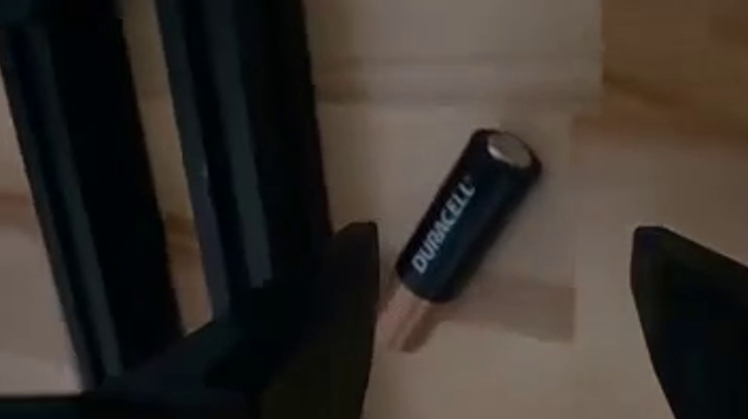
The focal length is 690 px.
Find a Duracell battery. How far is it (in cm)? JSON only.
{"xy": [494, 172], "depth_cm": 12.0}
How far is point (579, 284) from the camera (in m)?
0.125
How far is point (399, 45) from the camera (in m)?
0.129
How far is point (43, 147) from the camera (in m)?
0.157
